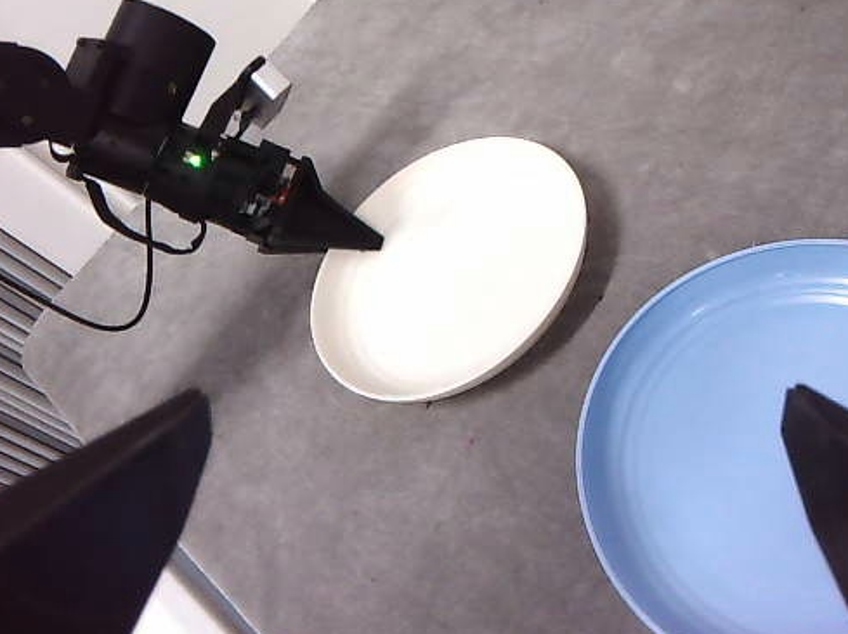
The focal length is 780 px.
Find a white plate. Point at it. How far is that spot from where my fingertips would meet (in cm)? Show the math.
Where the fingertips would meet: at (502, 412), depth ≈ 12.3 cm
White plate: at (422, 317), depth ≈ 49.6 cm
Ahead = object depth - fingertip depth = 49.6 - 12.3 = 37.3 cm
Right of the fingertips ≈ -4.8 cm
Down from the fingertips ≈ 3.0 cm
Straight-line distance = √(ahead² + right² + down²) = √(37.3² + (-4.8)² + 3.0²) = 37.7 cm
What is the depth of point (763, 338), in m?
0.381
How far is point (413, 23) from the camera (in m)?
0.756
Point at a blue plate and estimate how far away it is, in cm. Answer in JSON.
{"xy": [687, 494], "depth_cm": 35.8}
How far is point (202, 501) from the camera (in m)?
0.511
